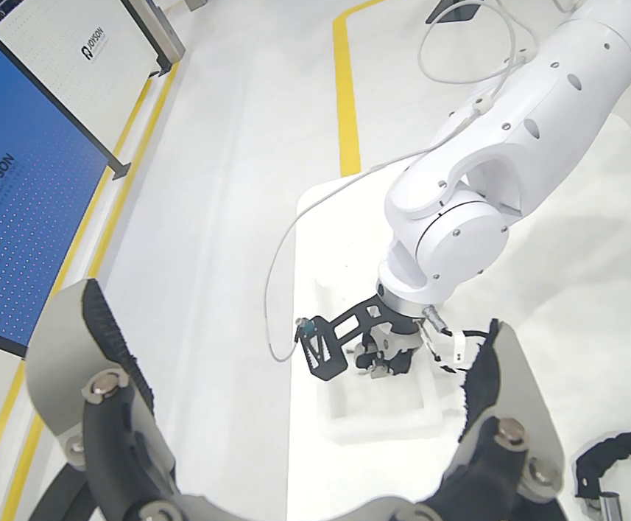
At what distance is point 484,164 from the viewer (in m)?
0.312

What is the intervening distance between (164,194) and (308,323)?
212.8 cm

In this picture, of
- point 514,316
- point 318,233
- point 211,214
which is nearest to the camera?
point 514,316

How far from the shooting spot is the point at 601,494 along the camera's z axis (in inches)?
13.11

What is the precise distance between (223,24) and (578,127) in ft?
13.710

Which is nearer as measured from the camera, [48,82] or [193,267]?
[193,267]

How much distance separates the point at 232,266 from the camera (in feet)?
5.419

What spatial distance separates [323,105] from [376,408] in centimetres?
197.5

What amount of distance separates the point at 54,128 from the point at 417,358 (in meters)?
2.605

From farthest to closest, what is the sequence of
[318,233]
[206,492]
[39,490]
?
[39,490], [206,492], [318,233]

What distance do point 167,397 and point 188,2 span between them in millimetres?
4636

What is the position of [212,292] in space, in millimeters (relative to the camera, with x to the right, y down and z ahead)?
(-477, 145, 1603)

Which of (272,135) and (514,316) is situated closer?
(514,316)

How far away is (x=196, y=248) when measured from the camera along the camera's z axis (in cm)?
182.2

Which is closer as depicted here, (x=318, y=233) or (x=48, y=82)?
(x=318, y=233)

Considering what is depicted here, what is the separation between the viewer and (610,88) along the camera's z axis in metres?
0.283

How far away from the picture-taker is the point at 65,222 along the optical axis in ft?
6.861

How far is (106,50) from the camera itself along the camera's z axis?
2.744m

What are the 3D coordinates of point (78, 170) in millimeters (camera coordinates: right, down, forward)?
(-1567, -601, 2261)

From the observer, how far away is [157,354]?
151.0cm

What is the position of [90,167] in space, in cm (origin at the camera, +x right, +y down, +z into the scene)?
(-154.5, -64.4, 235.8)

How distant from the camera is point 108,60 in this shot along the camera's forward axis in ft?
9.047

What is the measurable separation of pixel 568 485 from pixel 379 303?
0.978 ft
